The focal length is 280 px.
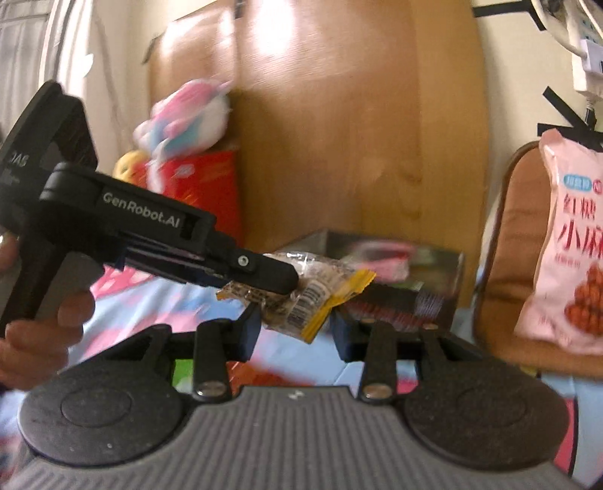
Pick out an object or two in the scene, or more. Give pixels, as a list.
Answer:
- open dark box [395,271]

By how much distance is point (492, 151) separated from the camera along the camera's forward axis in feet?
0.890

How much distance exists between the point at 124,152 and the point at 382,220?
0.714 m

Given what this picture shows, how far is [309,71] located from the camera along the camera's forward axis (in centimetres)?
36.6

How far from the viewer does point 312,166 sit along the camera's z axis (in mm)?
425

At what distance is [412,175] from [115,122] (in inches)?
30.19

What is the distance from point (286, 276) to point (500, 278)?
332mm

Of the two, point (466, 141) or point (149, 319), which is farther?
point (149, 319)

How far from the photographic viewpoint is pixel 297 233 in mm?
484

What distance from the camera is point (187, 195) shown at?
1.388 ft

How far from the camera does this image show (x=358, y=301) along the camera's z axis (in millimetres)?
264

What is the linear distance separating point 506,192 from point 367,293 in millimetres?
235

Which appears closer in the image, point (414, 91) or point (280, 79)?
point (414, 91)

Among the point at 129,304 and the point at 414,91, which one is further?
the point at 129,304

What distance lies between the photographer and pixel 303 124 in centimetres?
40.6

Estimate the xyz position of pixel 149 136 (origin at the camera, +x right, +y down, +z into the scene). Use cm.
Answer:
(-26.7, -19.7, 43.5)

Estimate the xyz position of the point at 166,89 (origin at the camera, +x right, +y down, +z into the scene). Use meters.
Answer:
(-0.312, -0.374, 0.549)

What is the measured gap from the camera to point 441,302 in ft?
0.712
